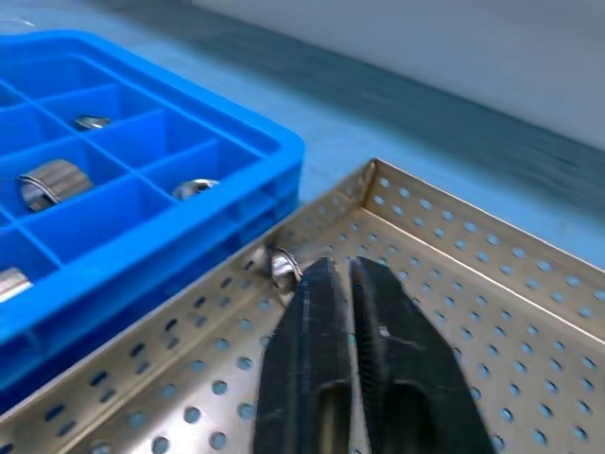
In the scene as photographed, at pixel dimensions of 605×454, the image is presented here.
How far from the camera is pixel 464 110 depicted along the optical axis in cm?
42.8

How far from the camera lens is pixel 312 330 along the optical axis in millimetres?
65

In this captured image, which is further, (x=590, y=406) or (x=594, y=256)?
(x=594, y=256)

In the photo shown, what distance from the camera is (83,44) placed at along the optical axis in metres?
0.273

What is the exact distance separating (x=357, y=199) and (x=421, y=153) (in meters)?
0.111

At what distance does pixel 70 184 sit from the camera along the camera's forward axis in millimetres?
191

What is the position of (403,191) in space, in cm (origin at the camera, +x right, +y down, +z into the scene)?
(7.0, -2.6, 24.6)

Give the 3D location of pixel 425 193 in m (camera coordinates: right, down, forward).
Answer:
(0.082, -0.024, 0.238)

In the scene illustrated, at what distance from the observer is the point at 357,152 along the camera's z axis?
1.056 ft

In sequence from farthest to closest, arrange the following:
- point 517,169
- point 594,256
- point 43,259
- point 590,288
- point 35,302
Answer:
point 517,169, point 594,256, point 590,288, point 43,259, point 35,302

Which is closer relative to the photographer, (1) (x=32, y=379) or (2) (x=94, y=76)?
(1) (x=32, y=379)

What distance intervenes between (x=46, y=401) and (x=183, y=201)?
0.272 feet

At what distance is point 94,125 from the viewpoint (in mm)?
240

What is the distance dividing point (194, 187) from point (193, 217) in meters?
0.062

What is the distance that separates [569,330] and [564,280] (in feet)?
0.097

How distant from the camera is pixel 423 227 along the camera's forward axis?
24.8cm

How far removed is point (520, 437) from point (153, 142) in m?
0.261

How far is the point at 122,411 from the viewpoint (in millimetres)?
146

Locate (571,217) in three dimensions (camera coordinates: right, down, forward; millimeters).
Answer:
(217, -11, 291)

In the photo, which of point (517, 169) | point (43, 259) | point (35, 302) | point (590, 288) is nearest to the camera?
point (35, 302)

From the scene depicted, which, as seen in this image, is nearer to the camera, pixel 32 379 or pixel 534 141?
pixel 32 379

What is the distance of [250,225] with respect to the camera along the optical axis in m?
0.187
